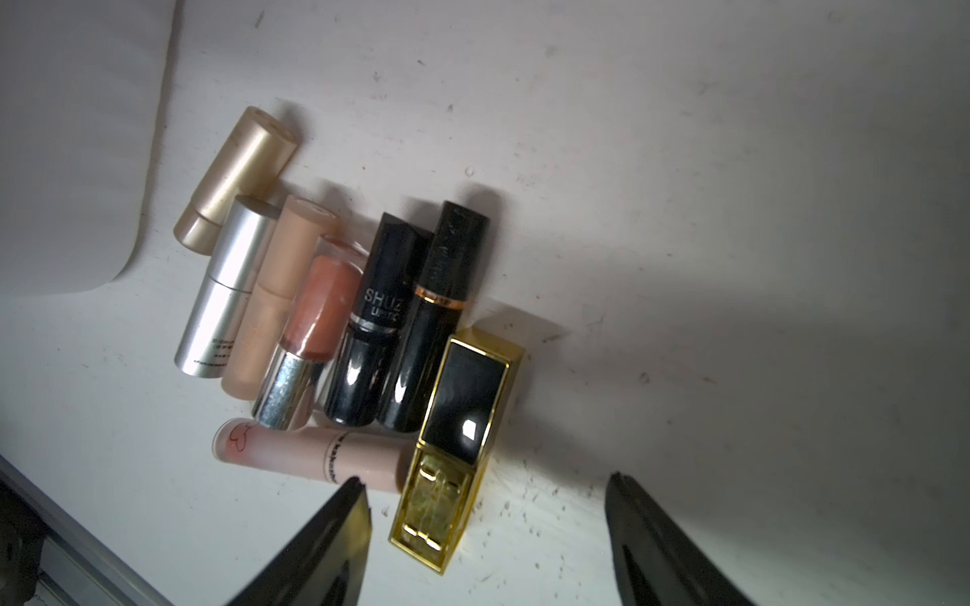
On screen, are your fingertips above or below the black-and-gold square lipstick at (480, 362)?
Below.
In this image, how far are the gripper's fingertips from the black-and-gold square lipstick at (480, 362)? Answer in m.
Approximately 0.035 meters.
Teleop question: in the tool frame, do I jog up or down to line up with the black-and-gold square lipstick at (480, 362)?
Up.
